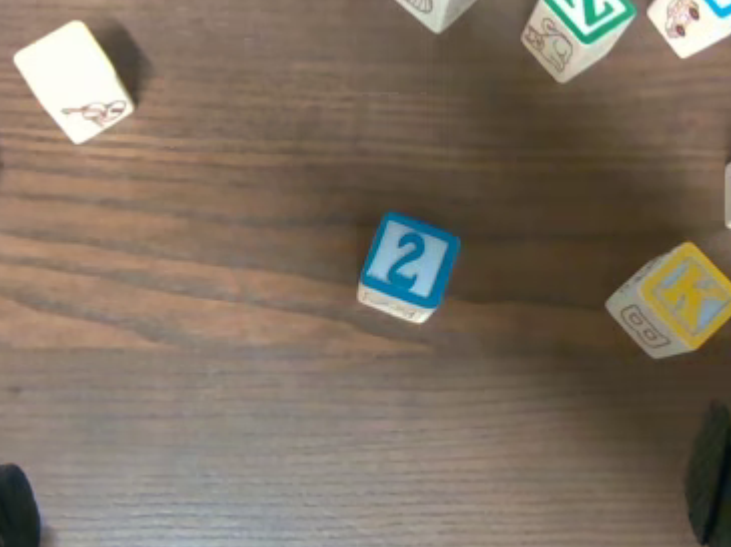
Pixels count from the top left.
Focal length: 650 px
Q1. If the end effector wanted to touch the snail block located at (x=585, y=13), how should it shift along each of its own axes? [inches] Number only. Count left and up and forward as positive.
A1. [-3.7, +2.3, +8.4]

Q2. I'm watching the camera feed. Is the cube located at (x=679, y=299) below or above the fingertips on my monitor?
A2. above

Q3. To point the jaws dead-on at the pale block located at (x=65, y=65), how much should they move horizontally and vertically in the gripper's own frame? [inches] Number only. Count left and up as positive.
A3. [+4.4, +1.6]

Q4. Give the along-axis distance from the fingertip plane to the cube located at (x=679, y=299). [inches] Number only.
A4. 5.5

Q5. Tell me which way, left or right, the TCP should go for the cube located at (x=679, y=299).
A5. right

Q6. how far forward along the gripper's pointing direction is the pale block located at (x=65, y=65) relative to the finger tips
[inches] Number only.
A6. 7.4

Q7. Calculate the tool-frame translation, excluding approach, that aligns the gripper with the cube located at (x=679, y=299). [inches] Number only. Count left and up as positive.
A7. [-4.7, -1.4]

